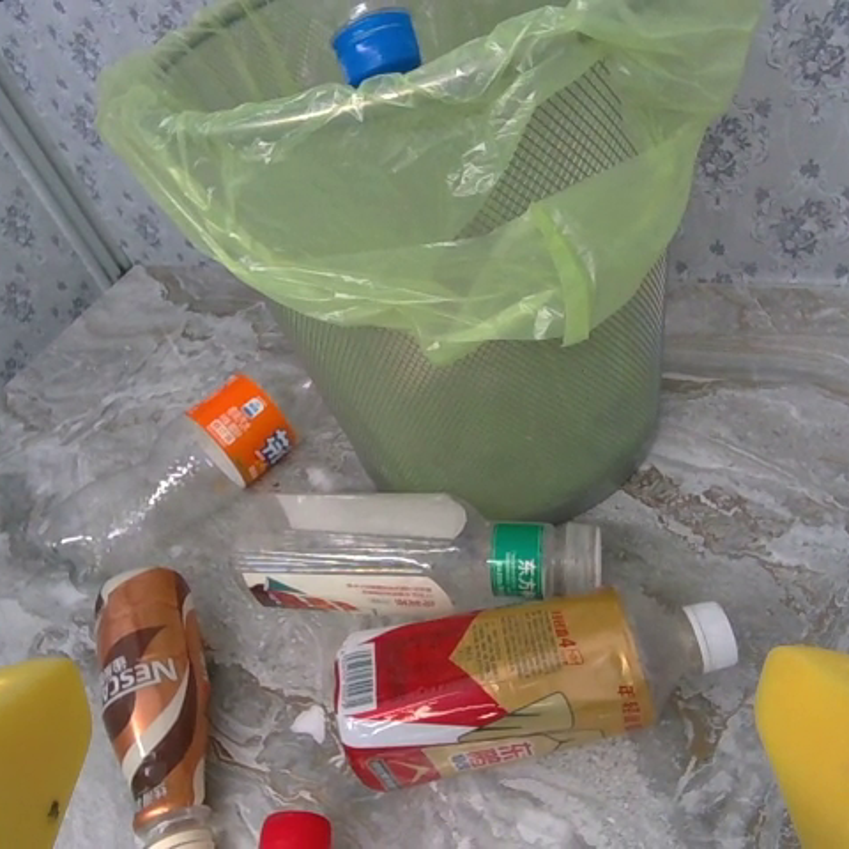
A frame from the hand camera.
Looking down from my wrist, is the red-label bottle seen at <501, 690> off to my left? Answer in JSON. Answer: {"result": false}
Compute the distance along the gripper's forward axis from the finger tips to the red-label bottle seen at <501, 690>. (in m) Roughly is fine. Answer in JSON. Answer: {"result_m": 0.15}
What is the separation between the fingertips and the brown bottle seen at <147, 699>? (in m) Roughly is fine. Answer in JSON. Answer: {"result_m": 0.31}
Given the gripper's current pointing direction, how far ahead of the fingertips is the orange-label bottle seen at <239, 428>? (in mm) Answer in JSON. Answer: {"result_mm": 363}
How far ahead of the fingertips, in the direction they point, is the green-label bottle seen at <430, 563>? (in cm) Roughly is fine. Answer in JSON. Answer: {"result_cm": 23}
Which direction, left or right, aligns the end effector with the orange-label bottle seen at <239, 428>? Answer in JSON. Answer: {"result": "left"}
